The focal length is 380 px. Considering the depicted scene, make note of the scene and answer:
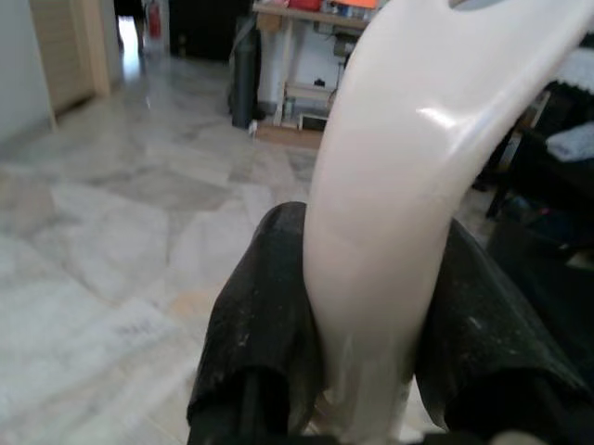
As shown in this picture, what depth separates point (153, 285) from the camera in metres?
1.10

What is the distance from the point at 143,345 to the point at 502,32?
1.01 metres

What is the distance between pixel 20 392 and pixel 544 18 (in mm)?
1061

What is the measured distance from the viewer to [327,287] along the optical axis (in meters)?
0.06

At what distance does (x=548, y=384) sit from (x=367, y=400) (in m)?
0.04

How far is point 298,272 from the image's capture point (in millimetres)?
64

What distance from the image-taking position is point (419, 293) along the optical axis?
61mm

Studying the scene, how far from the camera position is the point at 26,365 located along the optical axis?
85.0 cm

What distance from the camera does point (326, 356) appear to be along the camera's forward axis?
65 millimetres

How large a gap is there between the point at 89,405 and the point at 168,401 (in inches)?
6.39

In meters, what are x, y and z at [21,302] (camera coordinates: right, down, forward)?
(-0.720, 0.222, 0.982)

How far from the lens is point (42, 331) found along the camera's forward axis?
91.8cm

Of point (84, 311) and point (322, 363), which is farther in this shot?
point (84, 311)

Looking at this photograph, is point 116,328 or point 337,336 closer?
point 337,336

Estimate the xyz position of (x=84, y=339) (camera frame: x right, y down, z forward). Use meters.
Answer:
(-0.519, 0.298, 0.916)

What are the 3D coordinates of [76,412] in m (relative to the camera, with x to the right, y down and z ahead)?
(-0.467, 0.411, 0.795)

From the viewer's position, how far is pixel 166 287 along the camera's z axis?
1.11 m

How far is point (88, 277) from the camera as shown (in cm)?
109.2

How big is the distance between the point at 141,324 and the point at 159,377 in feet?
0.55

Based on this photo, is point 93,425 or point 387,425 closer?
point 387,425

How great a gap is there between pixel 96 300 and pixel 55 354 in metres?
0.17
